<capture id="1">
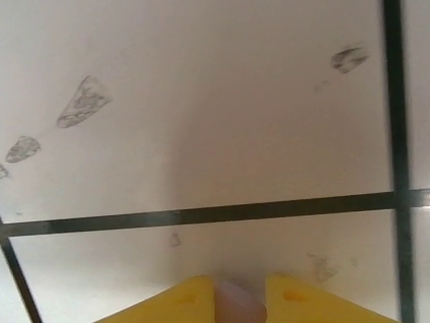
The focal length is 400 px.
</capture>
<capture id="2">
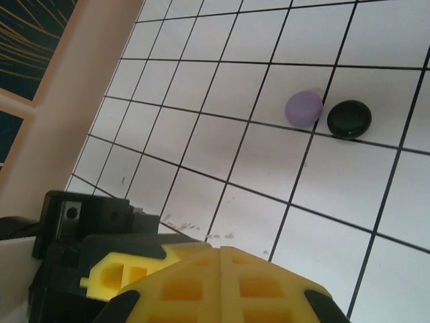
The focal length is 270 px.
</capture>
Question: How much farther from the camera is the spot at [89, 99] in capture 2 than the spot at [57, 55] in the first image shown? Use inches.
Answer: 23.0

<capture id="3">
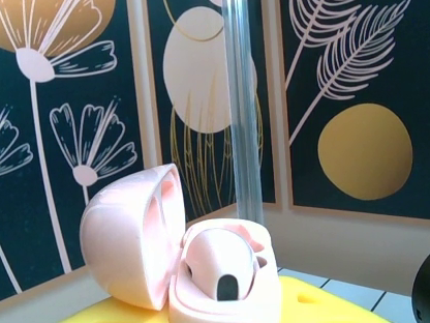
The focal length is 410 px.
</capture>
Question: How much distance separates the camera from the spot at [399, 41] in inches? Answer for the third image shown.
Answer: 26.8

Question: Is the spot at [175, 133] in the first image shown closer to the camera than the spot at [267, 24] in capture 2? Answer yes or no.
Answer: Yes.

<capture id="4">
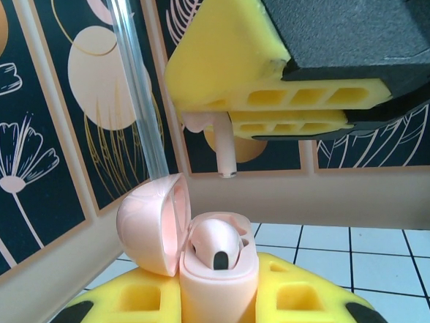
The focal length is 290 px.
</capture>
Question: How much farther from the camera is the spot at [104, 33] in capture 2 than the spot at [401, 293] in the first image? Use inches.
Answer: 22.6

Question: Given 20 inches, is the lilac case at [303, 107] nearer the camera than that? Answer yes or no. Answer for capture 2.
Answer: Yes.

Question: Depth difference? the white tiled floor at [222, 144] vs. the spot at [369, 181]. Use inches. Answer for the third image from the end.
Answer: 4.7

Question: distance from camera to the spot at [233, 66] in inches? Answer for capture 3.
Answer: 34.3

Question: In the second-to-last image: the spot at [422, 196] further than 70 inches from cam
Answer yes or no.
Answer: No.

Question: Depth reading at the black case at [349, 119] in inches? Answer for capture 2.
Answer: 12.5

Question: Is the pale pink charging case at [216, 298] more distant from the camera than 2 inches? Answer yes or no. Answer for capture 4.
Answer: Yes.

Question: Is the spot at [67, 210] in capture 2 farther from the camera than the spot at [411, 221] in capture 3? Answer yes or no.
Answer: No.

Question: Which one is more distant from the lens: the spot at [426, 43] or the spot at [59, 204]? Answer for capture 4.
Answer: spot at [59, 204]

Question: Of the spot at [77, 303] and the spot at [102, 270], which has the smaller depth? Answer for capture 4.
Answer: spot at [77, 303]

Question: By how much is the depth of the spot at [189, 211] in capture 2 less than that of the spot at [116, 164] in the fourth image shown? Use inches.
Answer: 12.2

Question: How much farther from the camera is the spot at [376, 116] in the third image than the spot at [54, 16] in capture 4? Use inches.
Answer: 5.3

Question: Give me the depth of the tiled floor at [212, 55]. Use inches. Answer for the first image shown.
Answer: 3.1

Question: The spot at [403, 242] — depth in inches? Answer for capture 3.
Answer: 28.9

